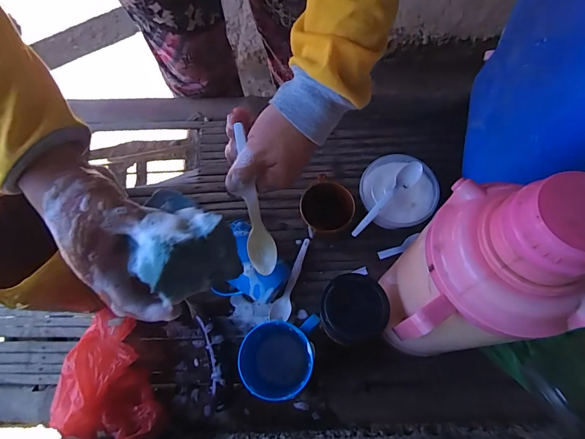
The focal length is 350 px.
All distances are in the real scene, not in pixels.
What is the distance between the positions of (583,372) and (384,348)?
27.1 centimetres

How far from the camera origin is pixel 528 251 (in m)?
0.215

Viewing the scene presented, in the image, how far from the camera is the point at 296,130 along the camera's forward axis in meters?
0.277

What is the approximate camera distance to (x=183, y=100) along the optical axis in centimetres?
66.3

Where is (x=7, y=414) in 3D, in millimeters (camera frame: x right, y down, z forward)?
(-419, 287, 518)

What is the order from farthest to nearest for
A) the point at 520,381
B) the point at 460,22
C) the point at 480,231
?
the point at 460,22
the point at 520,381
the point at 480,231

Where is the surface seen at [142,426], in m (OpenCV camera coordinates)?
(-0.199, 0.275, 0.467)

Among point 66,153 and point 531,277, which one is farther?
point 66,153

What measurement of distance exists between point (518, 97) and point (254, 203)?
1.142 feet

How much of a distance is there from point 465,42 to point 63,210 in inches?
44.02

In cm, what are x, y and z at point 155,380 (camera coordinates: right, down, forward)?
(-20.1, 23.6, 51.8)

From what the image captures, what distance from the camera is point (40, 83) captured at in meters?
0.264

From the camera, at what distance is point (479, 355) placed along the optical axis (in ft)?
1.657

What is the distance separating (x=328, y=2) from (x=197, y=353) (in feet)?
1.586

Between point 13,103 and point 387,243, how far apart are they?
19.50 inches

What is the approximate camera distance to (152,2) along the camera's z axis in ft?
1.526

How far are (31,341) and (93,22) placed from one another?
1063 mm

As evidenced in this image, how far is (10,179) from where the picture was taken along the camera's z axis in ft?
0.807

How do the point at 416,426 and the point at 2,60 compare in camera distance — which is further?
the point at 416,426

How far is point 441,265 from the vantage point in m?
0.268

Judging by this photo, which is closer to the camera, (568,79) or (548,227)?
(548,227)

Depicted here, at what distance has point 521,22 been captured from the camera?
44.9 centimetres

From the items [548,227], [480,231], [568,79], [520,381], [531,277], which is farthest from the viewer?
[520,381]
